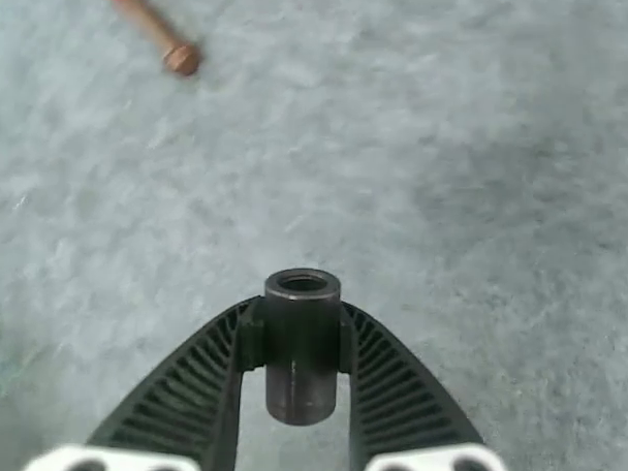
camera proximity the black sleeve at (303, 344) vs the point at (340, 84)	black sleeve at (303, 344)
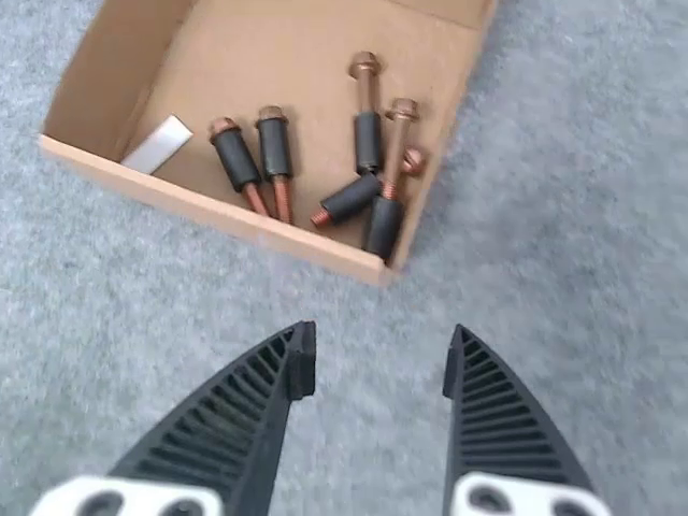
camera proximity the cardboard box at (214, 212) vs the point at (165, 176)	cardboard box at (214, 212)
